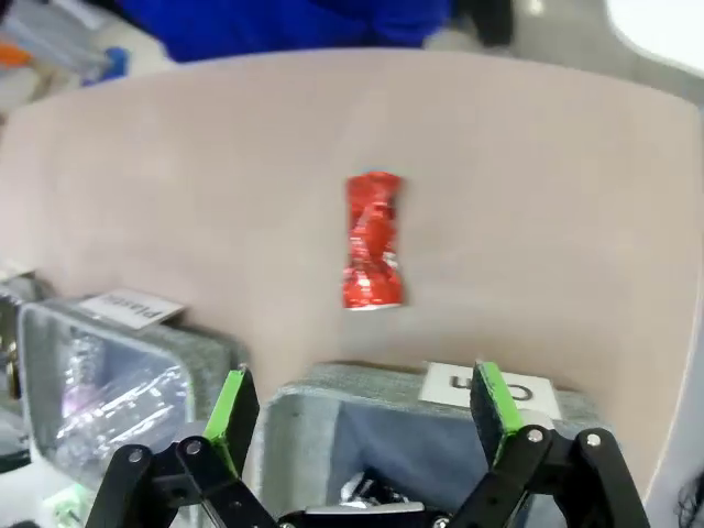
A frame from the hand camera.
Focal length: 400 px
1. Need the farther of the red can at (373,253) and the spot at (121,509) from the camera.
red can at (373,253)
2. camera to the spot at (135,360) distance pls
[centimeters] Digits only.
43.3
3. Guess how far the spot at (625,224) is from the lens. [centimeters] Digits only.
31.7
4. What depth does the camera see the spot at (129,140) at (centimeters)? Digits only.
48.1
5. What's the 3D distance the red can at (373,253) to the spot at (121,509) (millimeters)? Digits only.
278
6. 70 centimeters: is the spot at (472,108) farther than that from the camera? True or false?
false
